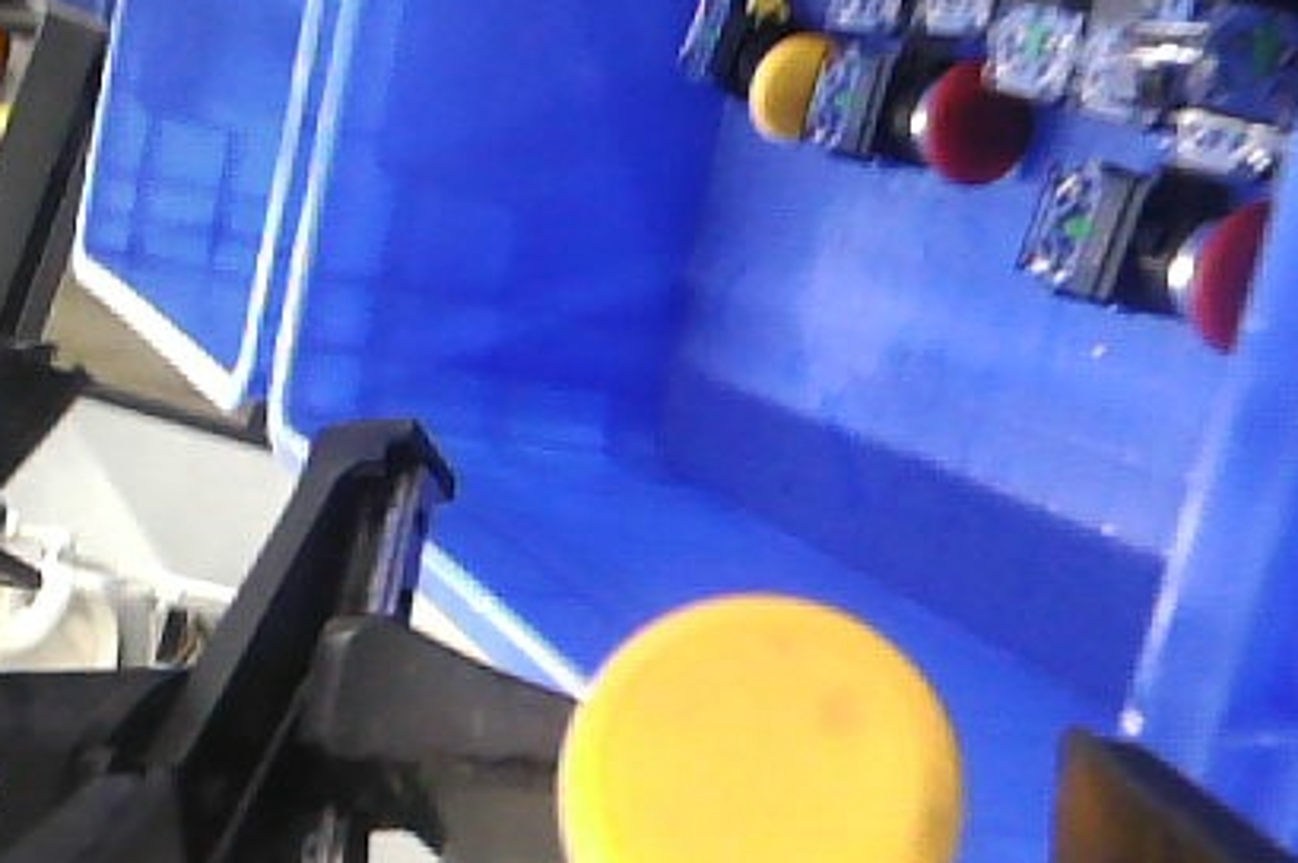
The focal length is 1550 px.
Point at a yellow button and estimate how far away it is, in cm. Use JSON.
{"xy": [760, 769], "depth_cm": 14.0}
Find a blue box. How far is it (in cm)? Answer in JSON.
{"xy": [709, 356], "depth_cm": 58.6}
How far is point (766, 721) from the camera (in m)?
0.14
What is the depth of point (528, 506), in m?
0.50
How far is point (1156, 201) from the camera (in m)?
0.39
